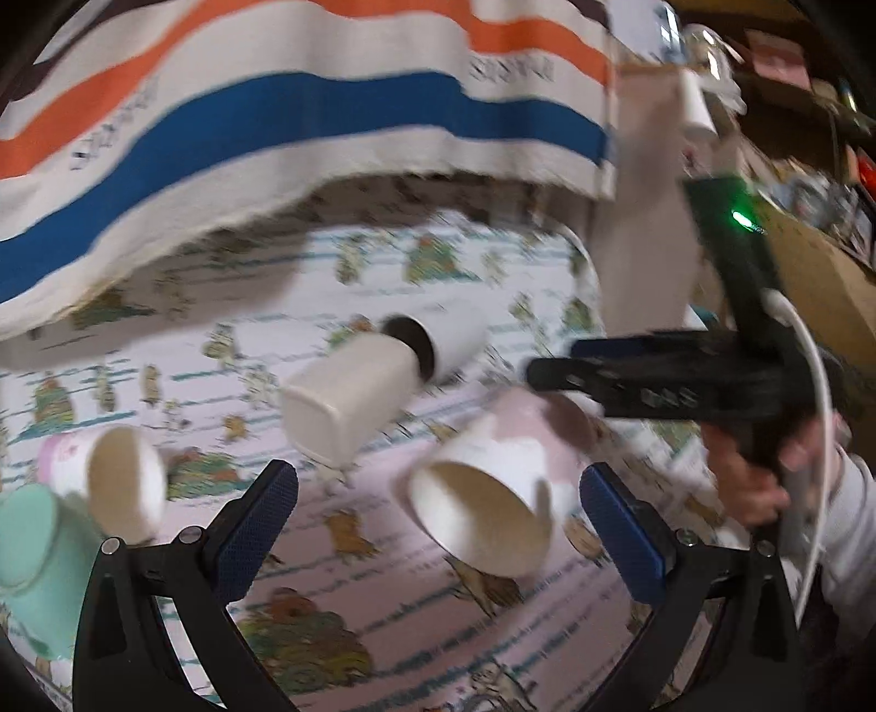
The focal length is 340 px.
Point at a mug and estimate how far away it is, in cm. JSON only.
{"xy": [348, 394], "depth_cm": 22.0}
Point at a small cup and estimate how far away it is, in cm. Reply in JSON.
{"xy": [515, 485], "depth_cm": 13.5}
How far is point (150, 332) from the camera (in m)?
0.245
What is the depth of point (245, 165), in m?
0.174
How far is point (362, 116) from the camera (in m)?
0.247
